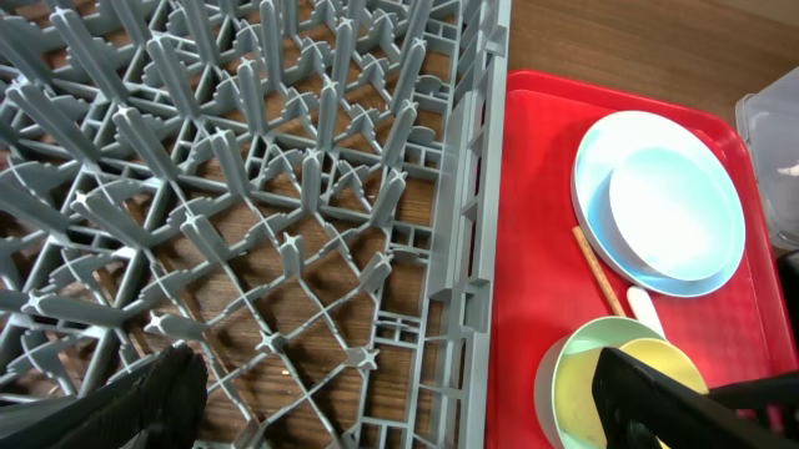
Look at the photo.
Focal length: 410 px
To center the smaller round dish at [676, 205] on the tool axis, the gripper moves 253 mm to the right and 73 mm down.
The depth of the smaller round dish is 368 mm.
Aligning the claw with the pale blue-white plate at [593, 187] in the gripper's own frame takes 178 mm to the right and 60 mm down.
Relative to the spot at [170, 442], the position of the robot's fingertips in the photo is higher.
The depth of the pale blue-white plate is 373 mm.
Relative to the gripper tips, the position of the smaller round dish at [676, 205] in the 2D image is higher.
